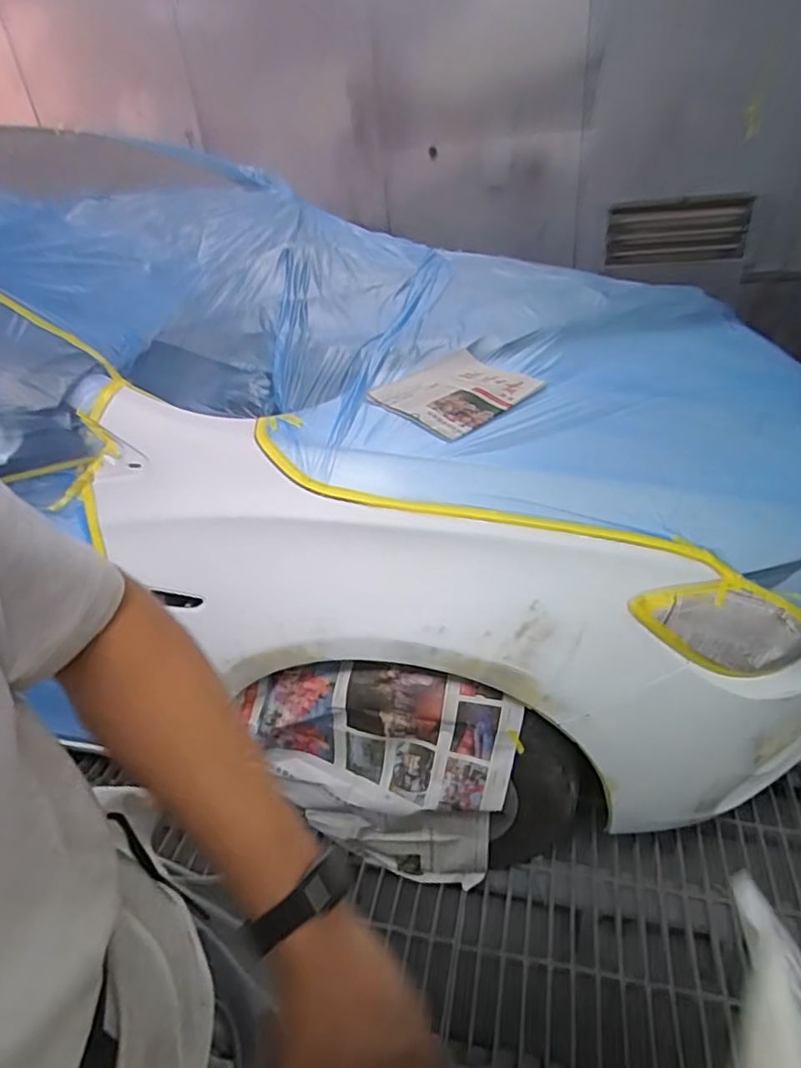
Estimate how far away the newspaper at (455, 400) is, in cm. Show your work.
Opposite edges: (367, 397), (543, 382)
Actual size ~ 30.4 cm
Size in pixels = sqrt((543 - 367)**2 + (397 - 382)**2) = 177 px
Focal length ~ 600 px
Distance = focal length * actual size / size in pixels = 600 * 30.4 / 177 = 103.1 cm
